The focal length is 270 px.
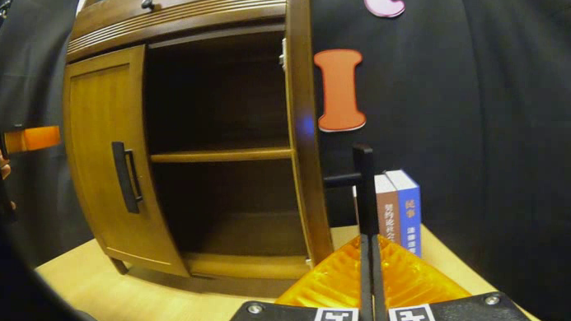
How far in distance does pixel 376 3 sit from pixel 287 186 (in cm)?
86.9

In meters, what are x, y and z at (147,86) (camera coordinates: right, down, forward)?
(-0.282, -0.145, 0.454)

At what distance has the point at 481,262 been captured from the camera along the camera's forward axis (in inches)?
34.78

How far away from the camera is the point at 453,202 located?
0.916 meters

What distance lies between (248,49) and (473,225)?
3.758 ft

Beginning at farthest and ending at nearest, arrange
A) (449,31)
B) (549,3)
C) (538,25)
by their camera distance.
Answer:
(449,31), (538,25), (549,3)

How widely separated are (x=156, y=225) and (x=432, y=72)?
1054mm

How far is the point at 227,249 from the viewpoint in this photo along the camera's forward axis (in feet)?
2.026

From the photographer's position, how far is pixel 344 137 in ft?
3.165

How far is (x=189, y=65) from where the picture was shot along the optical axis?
65.4 cm

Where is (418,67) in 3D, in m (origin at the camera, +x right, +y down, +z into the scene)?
(0.502, -0.396, 0.848)

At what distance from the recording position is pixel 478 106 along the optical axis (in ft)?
2.693

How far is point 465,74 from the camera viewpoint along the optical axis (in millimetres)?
808

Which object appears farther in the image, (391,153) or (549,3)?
(391,153)

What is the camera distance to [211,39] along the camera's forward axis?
1.356 ft

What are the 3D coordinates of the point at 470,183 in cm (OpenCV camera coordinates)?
(73.6, 14.4, 88.6)

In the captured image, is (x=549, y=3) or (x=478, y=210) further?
(x=478, y=210)

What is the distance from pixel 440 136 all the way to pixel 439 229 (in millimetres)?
461

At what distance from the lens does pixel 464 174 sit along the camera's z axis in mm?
884

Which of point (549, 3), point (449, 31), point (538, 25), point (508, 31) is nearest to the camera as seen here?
point (549, 3)

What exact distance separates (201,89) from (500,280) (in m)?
1.421

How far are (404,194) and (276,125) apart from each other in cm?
45.2

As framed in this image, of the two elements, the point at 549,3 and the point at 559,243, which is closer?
the point at 549,3
